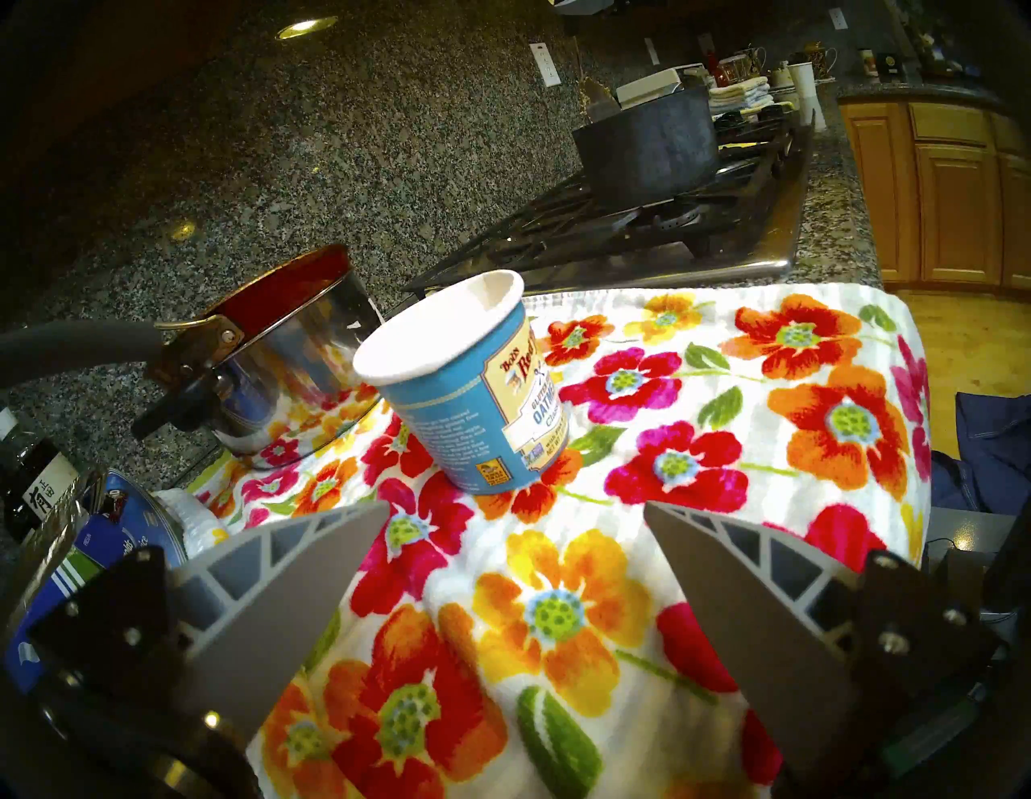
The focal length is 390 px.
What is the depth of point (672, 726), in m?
0.09
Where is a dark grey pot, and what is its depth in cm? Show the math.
Position in the image: (653, 145)
Edge pixels: (635, 105), (668, 199)
Size in pixels = sqrt((668 - 635)^2 + (199 - 105)^2) = 100 px
Real size ≈ 9.5 cm
Depth = focal length * real size / size in pixels = 390 * 9.5 / 100 = 37.0 cm
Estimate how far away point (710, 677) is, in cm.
9.4
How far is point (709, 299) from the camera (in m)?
0.24
